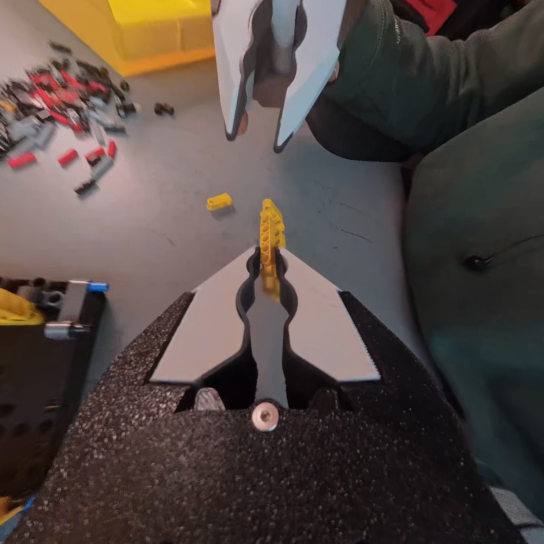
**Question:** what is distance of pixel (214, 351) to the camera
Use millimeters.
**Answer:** 71 millimeters

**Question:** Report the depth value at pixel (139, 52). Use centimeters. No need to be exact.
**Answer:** 21 centimeters

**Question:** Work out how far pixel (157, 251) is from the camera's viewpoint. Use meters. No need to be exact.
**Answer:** 0.17 meters

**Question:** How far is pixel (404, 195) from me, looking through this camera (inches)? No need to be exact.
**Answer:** 12 inches

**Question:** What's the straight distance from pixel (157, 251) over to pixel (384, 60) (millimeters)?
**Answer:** 290 millimeters

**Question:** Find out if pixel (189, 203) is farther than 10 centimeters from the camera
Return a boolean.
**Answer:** True

